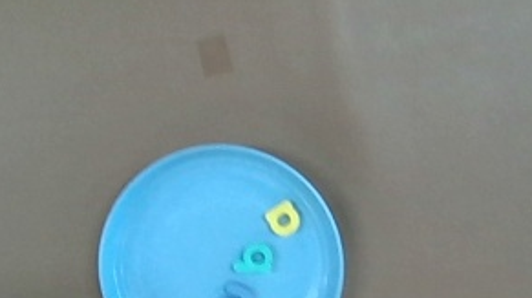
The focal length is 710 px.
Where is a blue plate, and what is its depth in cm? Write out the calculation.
Position in the image: (223, 291)
Edges: (99, 266), (342, 266)
Size in pixels = 342 - 99 = 243 px
Actual size: about 19.7 cm
Distance from the camera = focal length * actual size / size in pixels = 710 * 19.7 / 243 = 57.6 cm
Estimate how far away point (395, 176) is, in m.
0.589
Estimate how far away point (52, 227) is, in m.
0.590
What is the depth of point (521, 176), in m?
0.590
